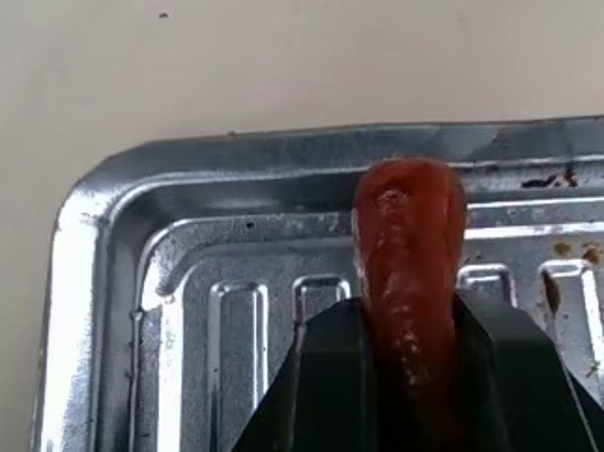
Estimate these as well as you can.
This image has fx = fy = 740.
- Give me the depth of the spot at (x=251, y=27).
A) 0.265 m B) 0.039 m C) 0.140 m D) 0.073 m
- C) 0.140 m
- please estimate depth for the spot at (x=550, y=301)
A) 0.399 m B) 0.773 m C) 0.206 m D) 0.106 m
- D) 0.106 m
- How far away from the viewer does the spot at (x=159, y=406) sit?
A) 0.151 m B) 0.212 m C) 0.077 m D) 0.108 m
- D) 0.108 m
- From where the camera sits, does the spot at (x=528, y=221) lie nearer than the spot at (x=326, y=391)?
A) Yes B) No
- B) No
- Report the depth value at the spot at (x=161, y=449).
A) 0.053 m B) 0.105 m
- B) 0.105 m
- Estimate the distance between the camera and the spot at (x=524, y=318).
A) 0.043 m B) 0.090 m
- B) 0.090 m
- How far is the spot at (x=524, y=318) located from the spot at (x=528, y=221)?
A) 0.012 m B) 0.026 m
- B) 0.026 m
